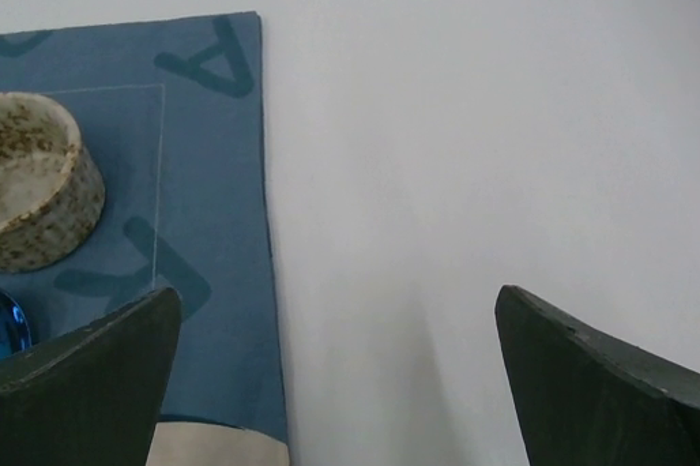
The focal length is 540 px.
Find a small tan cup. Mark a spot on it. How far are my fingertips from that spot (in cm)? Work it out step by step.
Where the fingertips would meet: pixel (337, 302), depth ~ 14.9 cm
Small tan cup: pixel (11, 191), depth ~ 23.8 cm
Ahead = object depth - fingertip depth = 23.8 - 14.9 = 8.9 cm
Right of the fingertips ~ -14.9 cm
Down from the fingertips ~ -3.7 cm
Straight-line distance = sqrt(ahead**2 + right**2 + down**2) = sqrt(8.9**2 + (-14.9)**2 + (-3.7)**2) = 17.7 cm
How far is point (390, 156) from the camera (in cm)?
25.8
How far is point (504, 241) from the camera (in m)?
0.235
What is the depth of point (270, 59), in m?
0.291
